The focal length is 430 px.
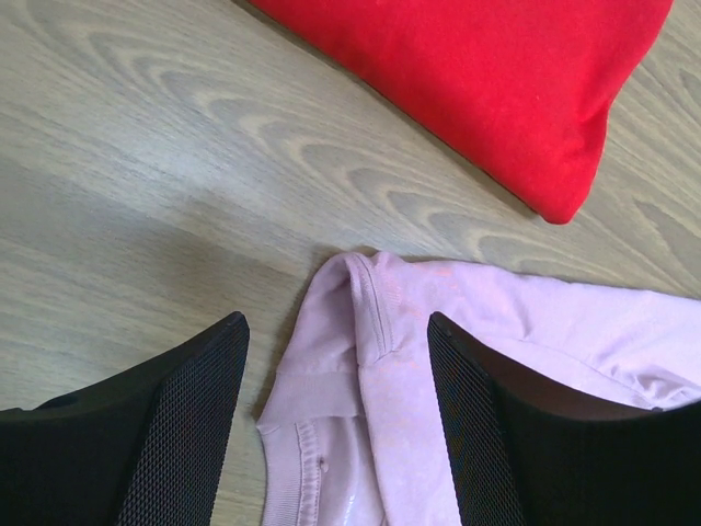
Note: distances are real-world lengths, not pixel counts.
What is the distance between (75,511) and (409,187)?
0.196 metres

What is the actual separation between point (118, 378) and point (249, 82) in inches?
5.91

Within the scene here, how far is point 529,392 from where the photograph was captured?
0.078 m

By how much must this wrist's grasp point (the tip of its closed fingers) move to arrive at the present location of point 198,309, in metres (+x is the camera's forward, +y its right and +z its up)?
(0.048, -0.065, 0.000)

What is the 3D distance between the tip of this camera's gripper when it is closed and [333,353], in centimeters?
6.9

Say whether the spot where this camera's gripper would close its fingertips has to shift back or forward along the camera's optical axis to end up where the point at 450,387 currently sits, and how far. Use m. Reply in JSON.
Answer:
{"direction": "back", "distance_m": 0.033}

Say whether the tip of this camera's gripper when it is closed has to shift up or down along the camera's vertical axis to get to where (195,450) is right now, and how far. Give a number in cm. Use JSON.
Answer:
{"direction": "down", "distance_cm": 2.5}

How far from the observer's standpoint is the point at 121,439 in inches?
2.74

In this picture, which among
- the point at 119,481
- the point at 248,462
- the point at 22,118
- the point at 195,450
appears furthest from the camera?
the point at 248,462

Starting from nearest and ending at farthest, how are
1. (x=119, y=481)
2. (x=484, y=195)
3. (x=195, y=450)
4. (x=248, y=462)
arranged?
(x=119, y=481)
(x=195, y=450)
(x=248, y=462)
(x=484, y=195)

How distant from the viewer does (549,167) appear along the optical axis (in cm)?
22.0

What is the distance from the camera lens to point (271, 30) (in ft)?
0.639

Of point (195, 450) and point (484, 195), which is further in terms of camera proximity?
point (484, 195)

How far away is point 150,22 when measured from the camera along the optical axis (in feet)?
0.584

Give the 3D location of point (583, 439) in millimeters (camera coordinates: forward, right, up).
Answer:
(49, 26, -20)

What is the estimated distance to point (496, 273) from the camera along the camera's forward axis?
0.788ft

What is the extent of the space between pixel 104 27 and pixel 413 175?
152 millimetres

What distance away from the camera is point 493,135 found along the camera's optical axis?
0.207 meters

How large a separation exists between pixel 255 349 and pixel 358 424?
0.222 ft

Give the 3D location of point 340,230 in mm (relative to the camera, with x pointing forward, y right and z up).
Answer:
(217, -7, 19)

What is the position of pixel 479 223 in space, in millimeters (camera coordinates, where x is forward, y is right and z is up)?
(245, 72, 26)

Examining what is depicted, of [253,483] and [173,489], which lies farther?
[253,483]

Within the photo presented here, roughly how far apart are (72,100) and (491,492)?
20.0 centimetres

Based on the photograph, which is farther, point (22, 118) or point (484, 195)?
point (484, 195)

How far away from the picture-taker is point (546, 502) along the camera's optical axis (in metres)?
0.063

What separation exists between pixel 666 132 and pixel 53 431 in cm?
36.5

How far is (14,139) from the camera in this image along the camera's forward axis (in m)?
0.166
